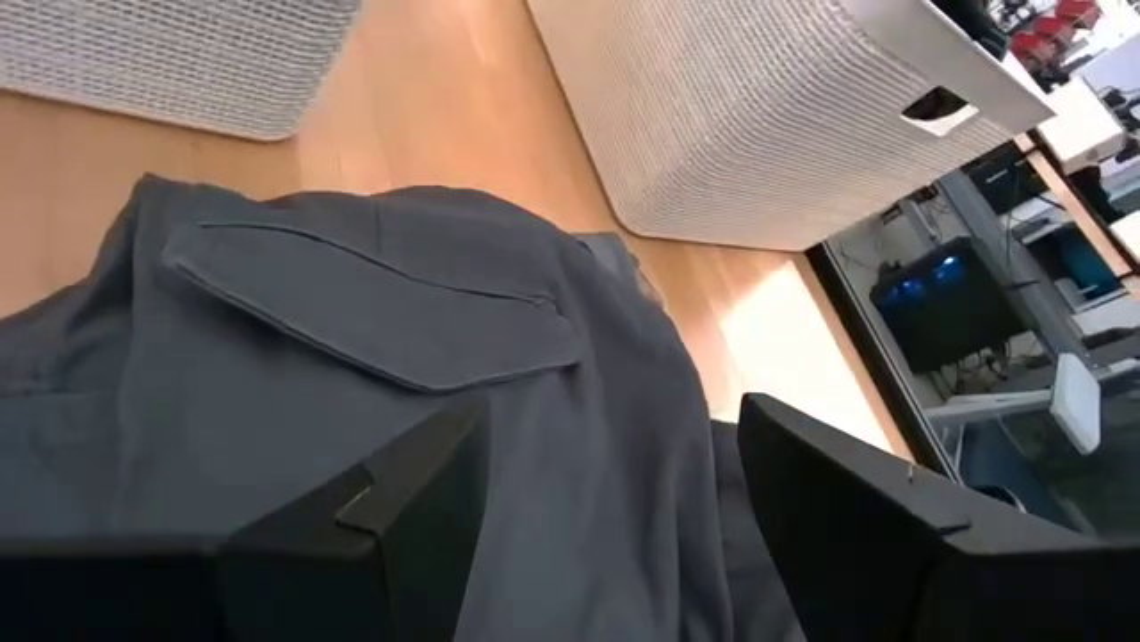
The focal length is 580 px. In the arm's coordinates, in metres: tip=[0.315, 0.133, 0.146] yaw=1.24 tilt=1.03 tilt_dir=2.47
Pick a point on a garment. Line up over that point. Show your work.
Garment: at (275, 327)
Where the gripper would land: (389, 569)
Error right in the image: about -0.066 m
Error up in the image: about 0.046 m
Image right, in the arm's axes = (cos(yaw), sin(yaw)) = (cos(1.24), sin(1.24)) = (0.325, 0.946)
Image up, in the arm's axes = (-sin(yaw), cos(yaw)) = (-0.946, 0.325)
Move = error right * image right + error up * image up = -0.066 * (0.325, 0.946) + 0.046 * (-0.946, 0.325) = (-0.065, -0.047) m
Target = tip + move = (0.315, 0.133) + (-0.065, -0.047) = (0.250, 0.086) m
Length of the move = sqrt((-0.065)^2 + (-0.047)^2) = 0.080 m
Lined up already (within 0.02 m)? 0.080 >= 0.02, so no
